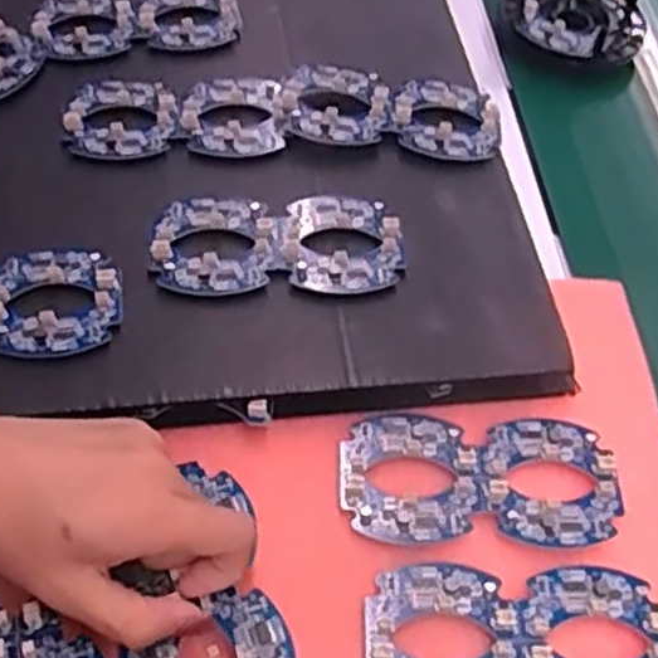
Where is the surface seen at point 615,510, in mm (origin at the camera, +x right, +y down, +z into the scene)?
(131, 83, 405)

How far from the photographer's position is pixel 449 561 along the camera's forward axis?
1.266 ft

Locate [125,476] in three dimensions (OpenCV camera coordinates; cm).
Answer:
(-7.6, 5.5, 32.7)

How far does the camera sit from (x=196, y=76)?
1.799 feet

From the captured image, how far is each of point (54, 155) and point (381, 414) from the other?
0.235 metres

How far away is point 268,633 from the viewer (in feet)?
1.132

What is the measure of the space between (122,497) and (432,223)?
0.243m

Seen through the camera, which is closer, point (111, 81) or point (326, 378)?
point (326, 378)

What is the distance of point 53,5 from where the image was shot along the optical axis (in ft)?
1.888

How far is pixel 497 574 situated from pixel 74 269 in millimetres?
248

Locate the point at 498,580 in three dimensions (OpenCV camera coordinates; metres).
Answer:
(0.074, 0.109, 0.380)

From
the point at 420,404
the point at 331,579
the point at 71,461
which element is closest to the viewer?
the point at 71,461

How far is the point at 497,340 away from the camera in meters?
0.442

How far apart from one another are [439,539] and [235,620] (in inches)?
3.94

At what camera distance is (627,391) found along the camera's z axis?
45.8 centimetres

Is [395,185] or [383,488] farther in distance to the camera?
[395,185]

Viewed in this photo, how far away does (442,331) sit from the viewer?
44.4 centimetres

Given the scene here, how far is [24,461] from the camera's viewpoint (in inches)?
12.97

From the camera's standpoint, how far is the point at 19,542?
31.6cm

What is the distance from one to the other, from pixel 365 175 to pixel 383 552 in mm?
218

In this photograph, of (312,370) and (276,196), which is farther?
(276,196)

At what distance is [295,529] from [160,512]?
8.7 cm

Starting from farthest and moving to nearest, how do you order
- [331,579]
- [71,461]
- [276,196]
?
1. [276,196]
2. [331,579]
3. [71,461]
